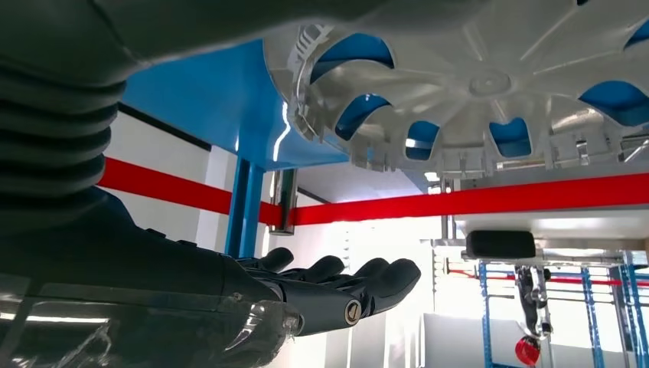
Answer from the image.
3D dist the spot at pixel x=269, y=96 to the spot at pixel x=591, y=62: 0.311 m
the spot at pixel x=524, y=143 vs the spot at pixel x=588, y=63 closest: The spot at pixel x=588, y=63
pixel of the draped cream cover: Not found
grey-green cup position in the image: Not in the image
